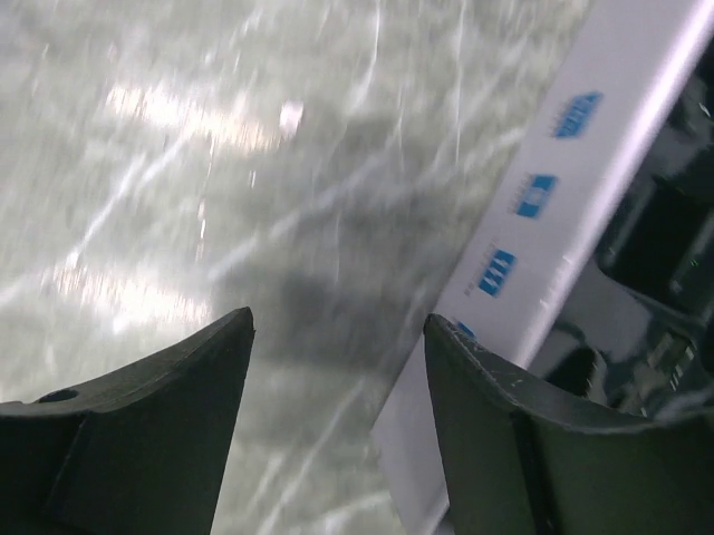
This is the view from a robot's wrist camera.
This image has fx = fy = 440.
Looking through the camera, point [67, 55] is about 15 cm away.
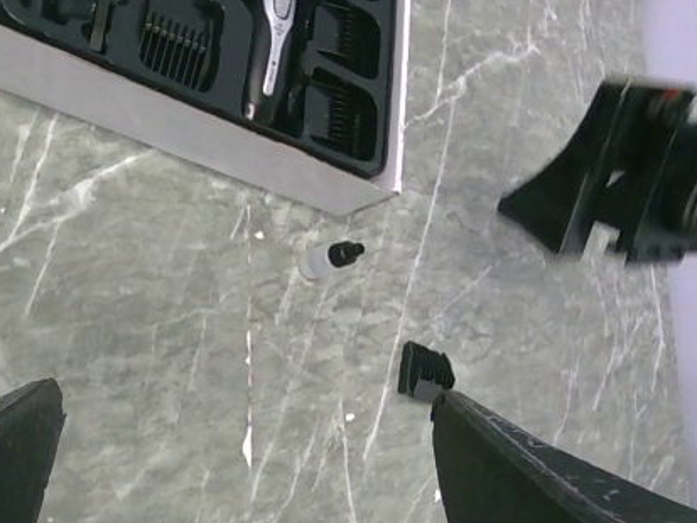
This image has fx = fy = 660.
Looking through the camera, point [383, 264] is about 52 cm away.
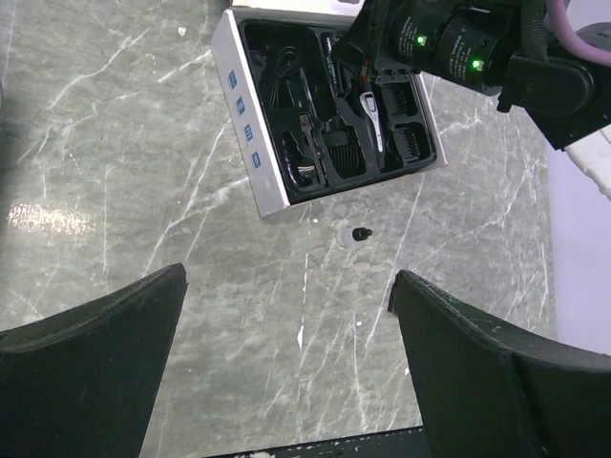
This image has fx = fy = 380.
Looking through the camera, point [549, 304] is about 73 cm away.
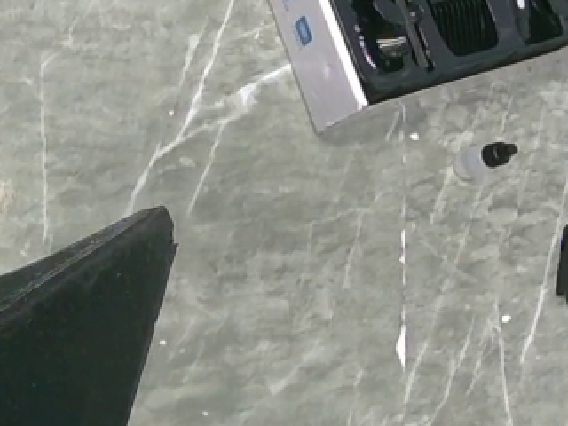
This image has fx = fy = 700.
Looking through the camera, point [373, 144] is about 45 cm away.
